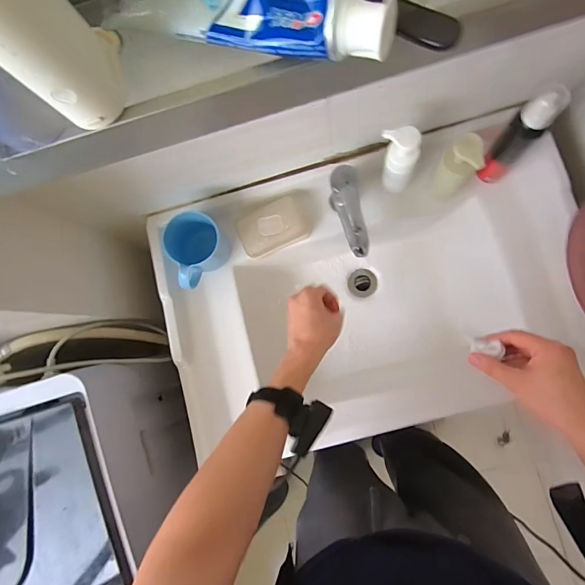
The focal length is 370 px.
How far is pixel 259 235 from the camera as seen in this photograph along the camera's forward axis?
64.6 centimetres

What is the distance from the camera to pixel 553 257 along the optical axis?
0.590 meters

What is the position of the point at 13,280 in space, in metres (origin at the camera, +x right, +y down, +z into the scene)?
(-0.366, -0.016, 0.515)

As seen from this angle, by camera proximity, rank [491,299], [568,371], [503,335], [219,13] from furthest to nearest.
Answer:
[491,299] → [503,335] → [568,371] → [219,13]

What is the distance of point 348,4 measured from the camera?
19.9cm

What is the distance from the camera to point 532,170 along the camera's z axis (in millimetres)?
590

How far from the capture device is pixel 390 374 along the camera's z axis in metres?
0.701

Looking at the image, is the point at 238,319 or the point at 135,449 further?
the point at 238,319

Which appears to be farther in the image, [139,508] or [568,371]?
[139,508]

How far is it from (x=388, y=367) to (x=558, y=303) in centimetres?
30.5

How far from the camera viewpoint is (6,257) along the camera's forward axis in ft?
1.630

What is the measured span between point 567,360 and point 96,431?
59.6 cm

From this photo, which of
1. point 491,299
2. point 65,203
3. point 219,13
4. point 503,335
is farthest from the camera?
point 491,299

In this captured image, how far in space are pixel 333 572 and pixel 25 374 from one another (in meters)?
0.550

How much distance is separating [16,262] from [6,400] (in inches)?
7.77

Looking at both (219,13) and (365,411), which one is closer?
(219,13)

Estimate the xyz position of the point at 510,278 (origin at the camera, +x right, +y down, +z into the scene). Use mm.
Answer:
(375, -23, 622)

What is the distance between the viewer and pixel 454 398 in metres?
0.625

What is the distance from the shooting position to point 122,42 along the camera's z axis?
0.263 m

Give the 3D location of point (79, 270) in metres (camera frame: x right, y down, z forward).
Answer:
(-0.336, -0.035, 0.615)

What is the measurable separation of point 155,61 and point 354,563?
0.535 m

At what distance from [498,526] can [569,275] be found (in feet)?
1.330

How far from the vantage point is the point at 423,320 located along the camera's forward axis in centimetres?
72.0
